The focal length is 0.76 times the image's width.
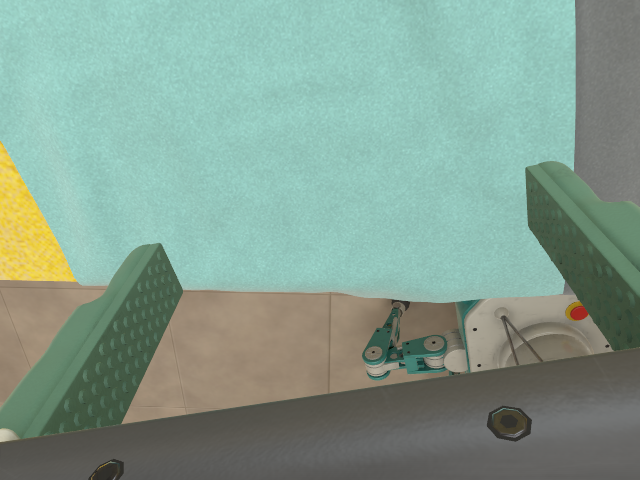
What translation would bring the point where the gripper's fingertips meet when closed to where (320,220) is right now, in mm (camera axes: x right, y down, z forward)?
(-6, -12, 210)

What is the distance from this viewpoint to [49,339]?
1.43 m

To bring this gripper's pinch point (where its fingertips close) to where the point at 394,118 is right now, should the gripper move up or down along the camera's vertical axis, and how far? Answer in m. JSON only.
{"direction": "up", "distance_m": 0.077}

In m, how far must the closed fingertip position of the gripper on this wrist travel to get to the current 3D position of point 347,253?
0.22

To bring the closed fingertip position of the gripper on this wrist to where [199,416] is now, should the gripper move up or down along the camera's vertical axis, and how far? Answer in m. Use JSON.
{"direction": "down", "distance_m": 0.026}

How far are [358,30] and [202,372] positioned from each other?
133.7 centimetres

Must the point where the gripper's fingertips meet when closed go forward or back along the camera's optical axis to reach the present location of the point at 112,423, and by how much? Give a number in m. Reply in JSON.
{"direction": "back", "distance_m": 0.037}

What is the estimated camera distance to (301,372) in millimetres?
1455

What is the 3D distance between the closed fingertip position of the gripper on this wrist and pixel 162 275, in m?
0.06

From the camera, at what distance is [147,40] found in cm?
30.1

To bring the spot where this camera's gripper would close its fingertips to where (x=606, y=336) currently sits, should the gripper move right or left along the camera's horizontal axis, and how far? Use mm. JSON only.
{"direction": "right", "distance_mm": 54}

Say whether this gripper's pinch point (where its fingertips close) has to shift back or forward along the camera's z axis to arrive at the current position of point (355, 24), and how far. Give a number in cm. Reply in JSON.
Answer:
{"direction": "forward", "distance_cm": 14.2}

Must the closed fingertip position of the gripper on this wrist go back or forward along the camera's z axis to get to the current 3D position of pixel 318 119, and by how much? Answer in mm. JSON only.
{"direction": "forward", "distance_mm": 171}

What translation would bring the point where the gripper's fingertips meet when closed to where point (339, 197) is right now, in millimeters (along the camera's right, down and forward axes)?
(8, -28, 199)

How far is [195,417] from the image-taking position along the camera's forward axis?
0.225ft

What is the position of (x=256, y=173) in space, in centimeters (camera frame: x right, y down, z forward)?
(-4.4, -4.7, 34.5)

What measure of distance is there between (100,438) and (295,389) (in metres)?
1.48

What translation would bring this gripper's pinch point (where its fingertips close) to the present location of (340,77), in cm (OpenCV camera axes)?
(0.7, -10.0, 15.7)

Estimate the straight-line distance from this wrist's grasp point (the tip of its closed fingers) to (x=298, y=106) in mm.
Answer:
189

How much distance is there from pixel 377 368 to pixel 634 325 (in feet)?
3.44
